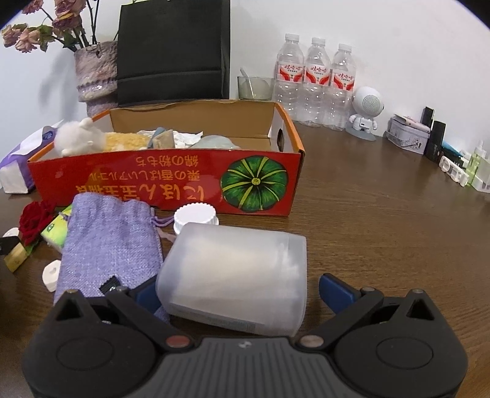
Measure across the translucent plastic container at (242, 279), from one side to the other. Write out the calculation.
Actual size ≈ 6.1 cm
Edges: (227, 328), (238, 227)
Size in pixels = √((238 - 227)² + (328 - 227)²) = 102 px
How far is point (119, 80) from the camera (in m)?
0.39
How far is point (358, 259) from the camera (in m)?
0.19
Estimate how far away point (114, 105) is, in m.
0.47
